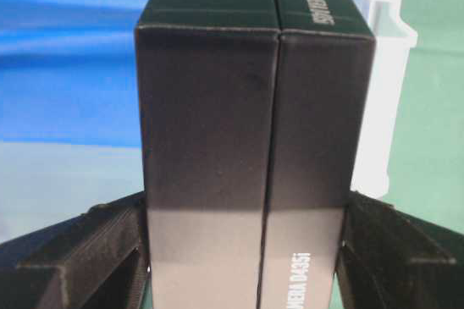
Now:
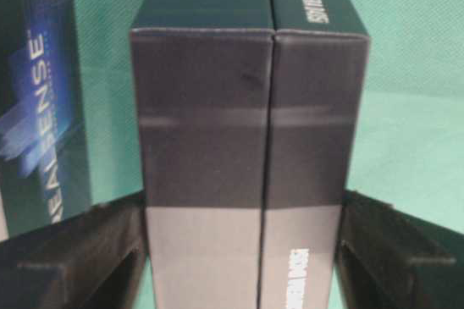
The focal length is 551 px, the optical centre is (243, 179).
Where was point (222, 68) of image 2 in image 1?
moved
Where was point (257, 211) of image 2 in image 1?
moved
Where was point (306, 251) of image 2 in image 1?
moved
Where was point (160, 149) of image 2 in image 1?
moved
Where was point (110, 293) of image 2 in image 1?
on the gripper
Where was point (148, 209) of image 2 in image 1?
moved
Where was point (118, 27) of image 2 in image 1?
hidden
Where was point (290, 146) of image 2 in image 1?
moved
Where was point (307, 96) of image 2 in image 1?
moved
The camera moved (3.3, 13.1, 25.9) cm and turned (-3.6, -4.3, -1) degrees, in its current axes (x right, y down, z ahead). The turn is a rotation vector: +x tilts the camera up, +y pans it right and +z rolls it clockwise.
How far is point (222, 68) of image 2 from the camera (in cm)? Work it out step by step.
Match in image 1: it moved, so can't triangulate
Depth ~ 10.6 cm
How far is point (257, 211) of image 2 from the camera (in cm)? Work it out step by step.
Match in image 1: it moved, so can't triangulate
Depth ~ 13.2 cm
